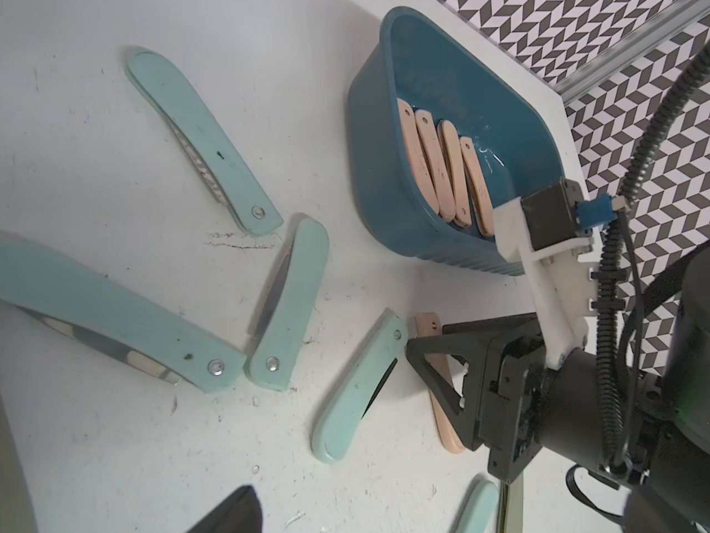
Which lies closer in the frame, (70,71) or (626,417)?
(626,417)

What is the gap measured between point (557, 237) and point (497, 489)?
206mm

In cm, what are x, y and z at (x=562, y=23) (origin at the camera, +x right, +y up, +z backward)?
(32.1, 35.1, -53.7)

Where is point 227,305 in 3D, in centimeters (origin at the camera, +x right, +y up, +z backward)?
(-6.3, -2.0, -20.8)

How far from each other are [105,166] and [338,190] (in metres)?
0.13

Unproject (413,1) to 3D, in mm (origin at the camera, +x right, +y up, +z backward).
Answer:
(68, 269, -411)

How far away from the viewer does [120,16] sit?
0.728 feet

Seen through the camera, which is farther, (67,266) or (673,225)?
(673,225)

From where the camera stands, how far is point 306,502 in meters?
0.20

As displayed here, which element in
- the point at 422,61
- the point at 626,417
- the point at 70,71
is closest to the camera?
the point at 626,417

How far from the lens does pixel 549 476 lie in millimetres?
329

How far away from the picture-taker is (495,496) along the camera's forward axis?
0.27 metres

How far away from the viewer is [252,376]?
7.85 inches

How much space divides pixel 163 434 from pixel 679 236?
754 mm

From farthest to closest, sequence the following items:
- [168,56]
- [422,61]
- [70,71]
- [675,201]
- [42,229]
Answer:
[675,201]
[422,61]
[168,56]
[70,71]
[42,229]

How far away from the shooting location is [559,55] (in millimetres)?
607

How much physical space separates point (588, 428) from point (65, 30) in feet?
0.99

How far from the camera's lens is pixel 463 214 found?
1.133ft

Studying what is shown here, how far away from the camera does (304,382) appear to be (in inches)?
8.60

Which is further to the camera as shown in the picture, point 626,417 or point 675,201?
point 675,201

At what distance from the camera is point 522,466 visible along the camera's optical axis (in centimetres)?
18.4

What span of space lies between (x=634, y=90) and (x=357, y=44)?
578 millimetres

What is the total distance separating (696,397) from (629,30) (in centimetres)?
70.7
